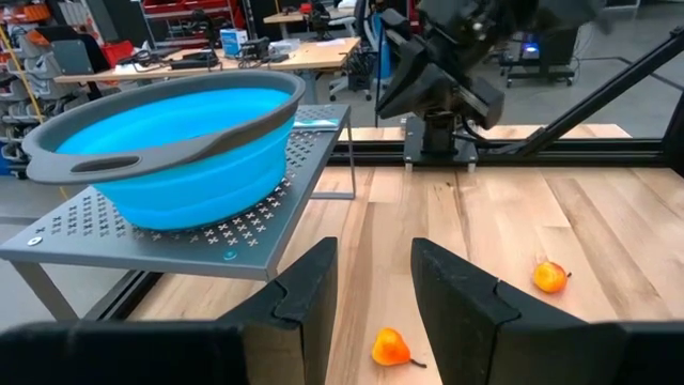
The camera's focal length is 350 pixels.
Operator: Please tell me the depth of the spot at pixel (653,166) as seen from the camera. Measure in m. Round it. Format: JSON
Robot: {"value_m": 0.56}
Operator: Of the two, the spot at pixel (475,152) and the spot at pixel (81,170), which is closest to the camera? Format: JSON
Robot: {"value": "spot at pixel (81,170)"}
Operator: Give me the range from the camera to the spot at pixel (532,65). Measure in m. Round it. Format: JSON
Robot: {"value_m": 3.59}
